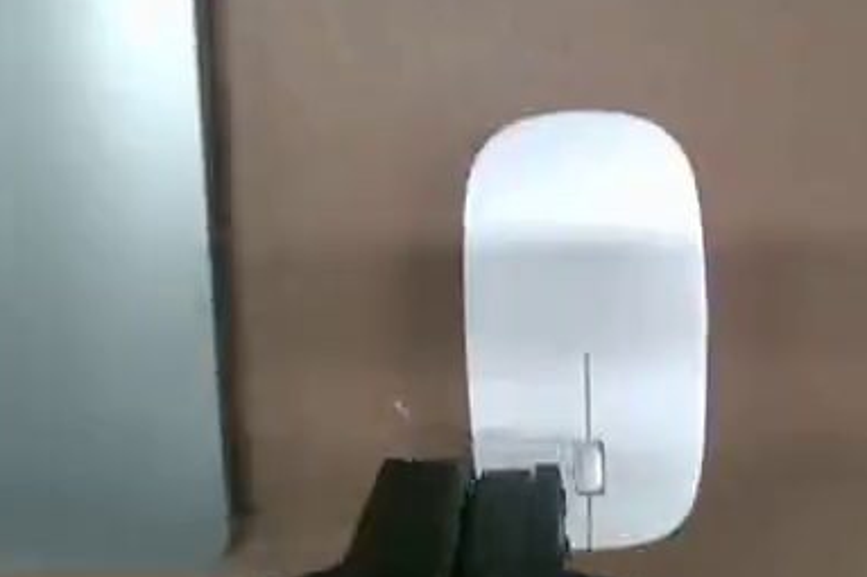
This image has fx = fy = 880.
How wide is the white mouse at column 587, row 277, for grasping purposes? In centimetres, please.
roughly 5.9 cm

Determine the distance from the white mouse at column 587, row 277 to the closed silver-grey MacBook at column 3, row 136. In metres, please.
About 0.149 m apart.

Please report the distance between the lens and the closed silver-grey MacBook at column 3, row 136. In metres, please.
Its depth is about 0.216 m.

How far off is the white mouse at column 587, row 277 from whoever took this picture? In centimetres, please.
Looks like 21.3 cm.

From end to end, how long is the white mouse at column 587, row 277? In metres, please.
My estimate is 0.110 m.

